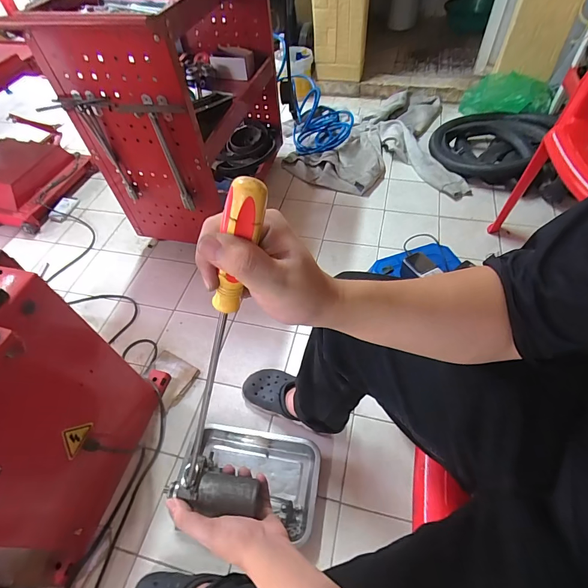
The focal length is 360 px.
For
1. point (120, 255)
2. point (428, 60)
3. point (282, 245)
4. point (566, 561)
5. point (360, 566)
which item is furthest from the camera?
point (428, 60)

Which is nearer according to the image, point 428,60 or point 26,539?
point 26,539

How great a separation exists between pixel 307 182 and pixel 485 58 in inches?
51.88

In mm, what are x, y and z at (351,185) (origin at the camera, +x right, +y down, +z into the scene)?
(248, -463, 1525)

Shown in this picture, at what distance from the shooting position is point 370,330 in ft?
0.976

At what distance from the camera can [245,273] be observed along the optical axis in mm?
203

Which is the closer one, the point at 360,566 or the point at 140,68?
the point at 360,566

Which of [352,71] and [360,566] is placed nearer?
[360,566]

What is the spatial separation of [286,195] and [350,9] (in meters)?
1.151

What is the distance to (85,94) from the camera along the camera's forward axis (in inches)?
35.08

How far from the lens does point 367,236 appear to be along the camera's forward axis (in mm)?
1338

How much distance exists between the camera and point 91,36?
733 mm

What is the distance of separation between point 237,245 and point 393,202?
1.370 meters

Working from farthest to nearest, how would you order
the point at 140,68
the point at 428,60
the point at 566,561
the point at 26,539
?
the point at 428,60 > the point at 140,68 > the point at 26,539 > the point at 566,561

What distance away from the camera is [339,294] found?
267 millimetres

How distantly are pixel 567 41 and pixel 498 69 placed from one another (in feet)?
0.952

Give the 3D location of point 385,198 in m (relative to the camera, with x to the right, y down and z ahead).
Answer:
(0.379, -0.394, 1.476)

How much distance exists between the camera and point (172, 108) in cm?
84.3

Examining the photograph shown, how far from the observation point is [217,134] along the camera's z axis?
1162 mm

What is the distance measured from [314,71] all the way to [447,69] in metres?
0.876

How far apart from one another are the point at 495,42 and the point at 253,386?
217.5cm

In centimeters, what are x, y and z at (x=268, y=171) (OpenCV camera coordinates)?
(-11.2, -53.8, 157.2)

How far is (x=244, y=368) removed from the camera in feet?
3.299
